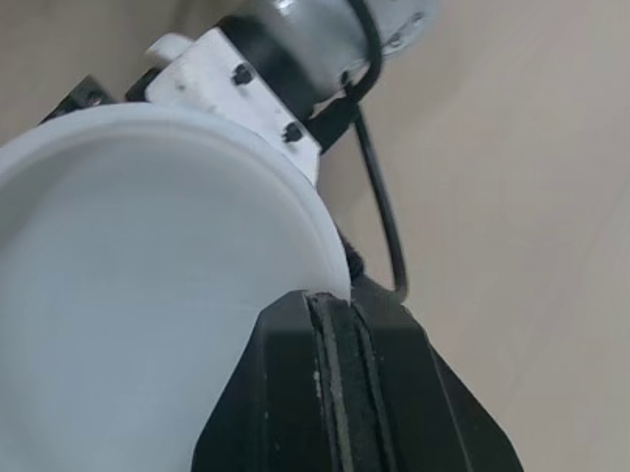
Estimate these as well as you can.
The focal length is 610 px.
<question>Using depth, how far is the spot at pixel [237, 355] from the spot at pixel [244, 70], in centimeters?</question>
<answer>10.4 cm</answer>
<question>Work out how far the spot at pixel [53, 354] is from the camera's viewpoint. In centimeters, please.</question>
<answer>9.4 cm</answer>
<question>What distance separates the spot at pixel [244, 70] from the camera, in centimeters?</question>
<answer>18.0 cm</answer>
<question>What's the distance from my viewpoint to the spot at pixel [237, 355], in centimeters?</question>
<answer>10.1 cm</answer>
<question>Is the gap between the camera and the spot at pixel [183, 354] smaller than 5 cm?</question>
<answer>no</answer>
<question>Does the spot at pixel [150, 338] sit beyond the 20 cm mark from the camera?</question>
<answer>no</answer>
